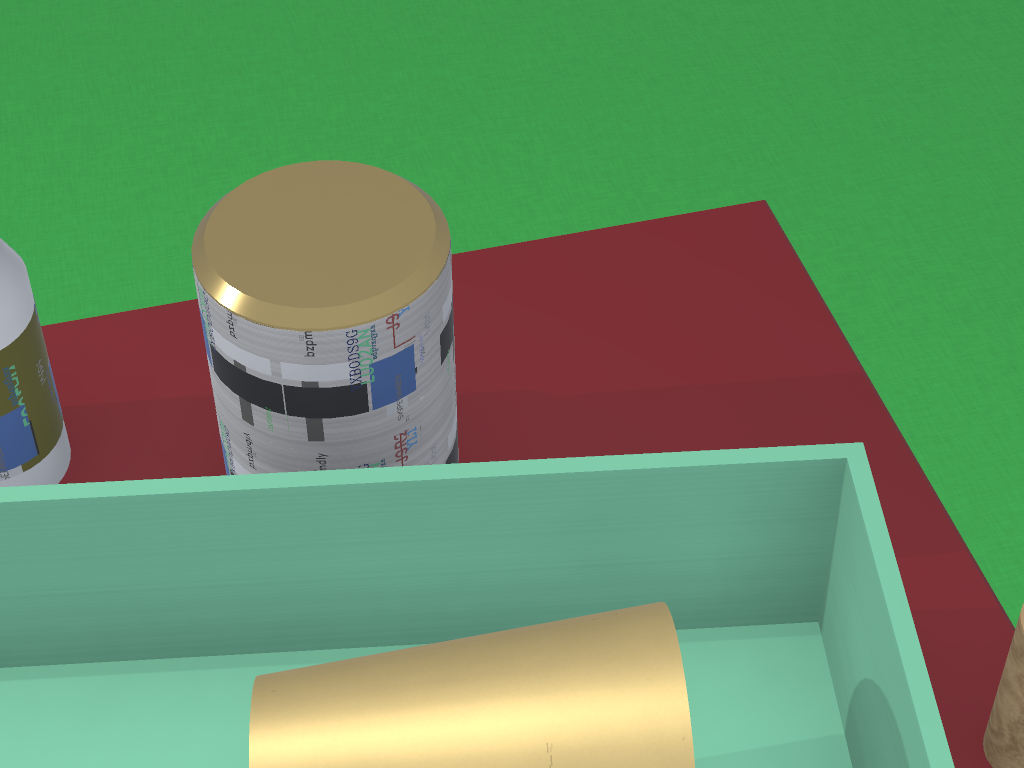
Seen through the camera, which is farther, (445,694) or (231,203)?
(231,203)

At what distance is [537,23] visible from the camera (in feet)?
8.08

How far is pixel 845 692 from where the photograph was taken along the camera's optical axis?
53.1 centimetres

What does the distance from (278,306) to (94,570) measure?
0.09 metres

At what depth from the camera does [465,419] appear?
631 mm

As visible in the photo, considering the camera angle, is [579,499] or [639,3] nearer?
[579,499]

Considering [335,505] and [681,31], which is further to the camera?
[681,31]

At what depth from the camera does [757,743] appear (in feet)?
1.75

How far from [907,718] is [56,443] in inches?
11.43

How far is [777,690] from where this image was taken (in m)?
0.55

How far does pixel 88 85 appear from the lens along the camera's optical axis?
2.37 m

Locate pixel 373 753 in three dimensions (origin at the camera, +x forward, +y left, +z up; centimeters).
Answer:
(44.1, 3.3, -8.7)

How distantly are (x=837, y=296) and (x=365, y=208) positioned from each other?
158.5 centimetres

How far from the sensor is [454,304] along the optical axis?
673mm

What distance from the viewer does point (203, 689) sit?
1.795 ft

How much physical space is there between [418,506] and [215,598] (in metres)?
0.07

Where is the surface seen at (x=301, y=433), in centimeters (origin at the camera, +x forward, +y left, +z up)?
(53.6, 6.1, -1.4)
